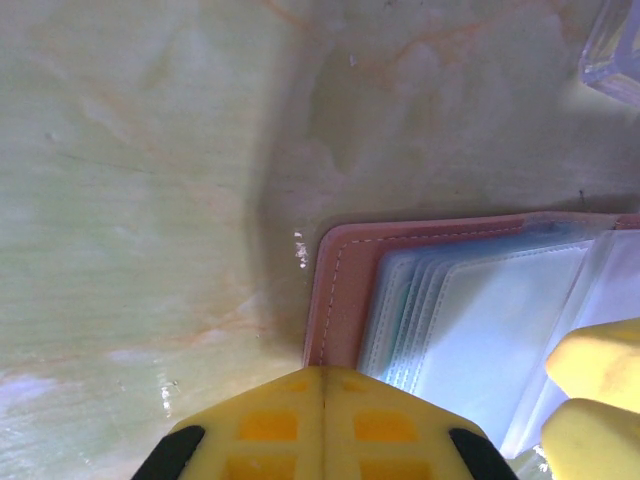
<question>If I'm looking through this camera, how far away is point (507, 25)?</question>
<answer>7.8 cm.</answer>
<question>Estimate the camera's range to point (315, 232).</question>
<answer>7.8 cm.</answer>
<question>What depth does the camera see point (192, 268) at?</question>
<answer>6.9 cm.</answer>
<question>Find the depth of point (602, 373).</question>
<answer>10.1 cm.</answer>
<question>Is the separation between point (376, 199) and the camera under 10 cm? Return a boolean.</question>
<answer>True</answer>
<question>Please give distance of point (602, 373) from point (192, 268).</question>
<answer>10.5 cm.</answer>
